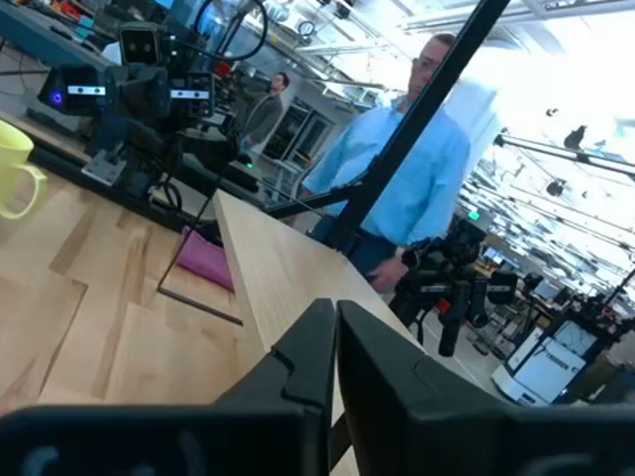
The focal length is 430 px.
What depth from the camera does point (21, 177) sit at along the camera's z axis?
562 mm

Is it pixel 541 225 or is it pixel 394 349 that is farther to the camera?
pixel 541 225

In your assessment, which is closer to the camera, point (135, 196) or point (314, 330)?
point (314, 330)

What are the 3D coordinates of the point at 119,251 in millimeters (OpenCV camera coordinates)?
(-256, 18, 543)

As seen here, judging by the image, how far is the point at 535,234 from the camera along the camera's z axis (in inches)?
168.78

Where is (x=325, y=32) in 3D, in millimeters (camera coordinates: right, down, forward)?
(76, -2069, 4348)

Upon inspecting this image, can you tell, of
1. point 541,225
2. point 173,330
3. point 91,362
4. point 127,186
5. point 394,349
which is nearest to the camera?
point 394,349

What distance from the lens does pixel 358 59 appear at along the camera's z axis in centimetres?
437.3

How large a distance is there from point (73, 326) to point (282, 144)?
153.04 inches

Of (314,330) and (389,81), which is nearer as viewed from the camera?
(314,330)

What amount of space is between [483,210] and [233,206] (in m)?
4.328

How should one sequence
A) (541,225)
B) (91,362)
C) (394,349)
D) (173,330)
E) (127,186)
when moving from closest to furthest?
(394,349) → (91,362) → (173,330) → (127,186) → (541,225)

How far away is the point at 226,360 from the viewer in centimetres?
47.0

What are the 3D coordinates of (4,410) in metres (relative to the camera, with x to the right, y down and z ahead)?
(-0.201, 0.111, 0.263)

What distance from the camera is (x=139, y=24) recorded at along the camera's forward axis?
0.529 m

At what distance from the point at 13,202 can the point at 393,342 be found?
56.2 cm

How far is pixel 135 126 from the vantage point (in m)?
0.663

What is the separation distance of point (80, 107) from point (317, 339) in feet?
1.844

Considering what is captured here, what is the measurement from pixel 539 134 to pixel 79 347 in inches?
185.59

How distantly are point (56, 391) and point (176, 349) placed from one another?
0.463 feet

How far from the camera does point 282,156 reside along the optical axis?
4123 mm

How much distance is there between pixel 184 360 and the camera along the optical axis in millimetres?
425

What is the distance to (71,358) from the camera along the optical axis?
33.6 centimetres
